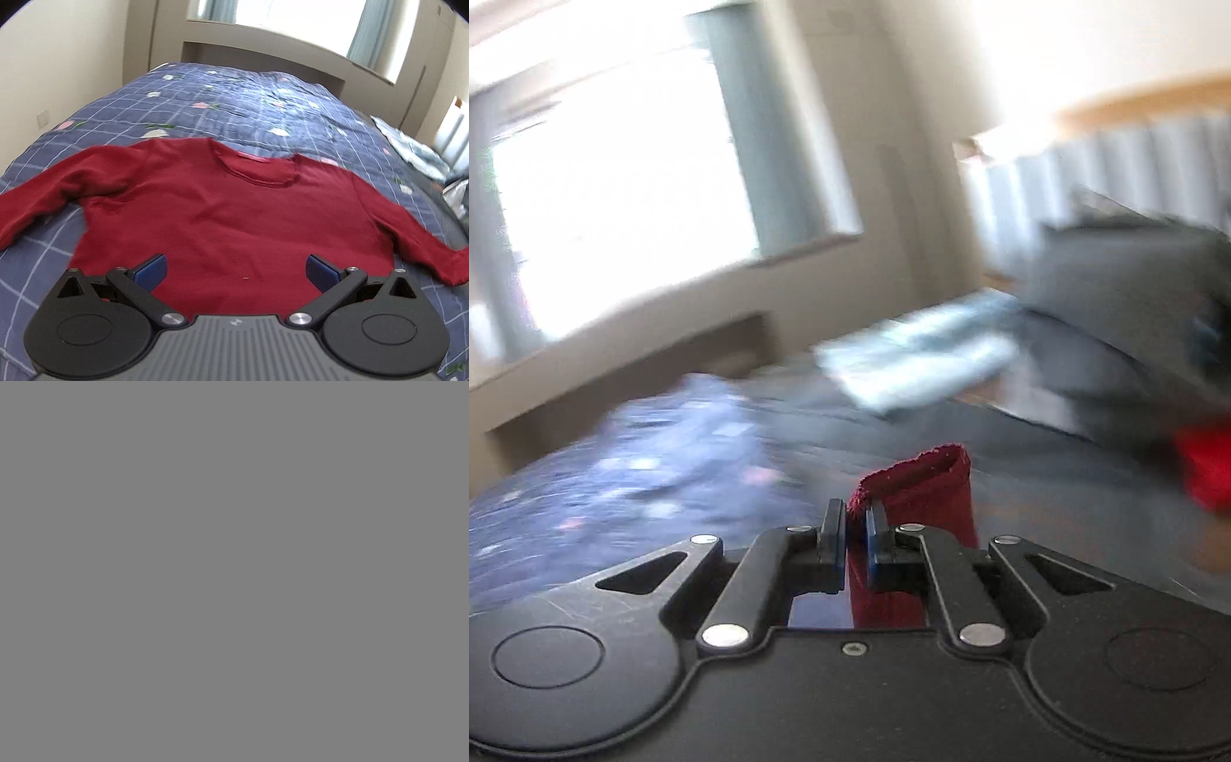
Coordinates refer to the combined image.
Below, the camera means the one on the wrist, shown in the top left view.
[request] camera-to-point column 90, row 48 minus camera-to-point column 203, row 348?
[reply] 36.4 inches
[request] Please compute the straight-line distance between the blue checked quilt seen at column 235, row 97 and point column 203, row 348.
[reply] 28.6 inches
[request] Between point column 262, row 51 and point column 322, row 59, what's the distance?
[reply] 19.3 inches
